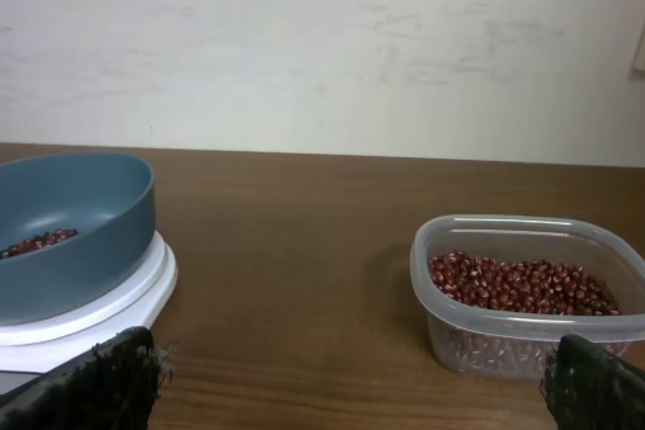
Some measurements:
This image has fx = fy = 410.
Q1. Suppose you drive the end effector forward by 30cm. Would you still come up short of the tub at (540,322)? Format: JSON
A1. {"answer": false}

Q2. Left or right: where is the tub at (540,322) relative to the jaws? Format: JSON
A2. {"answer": "right"}

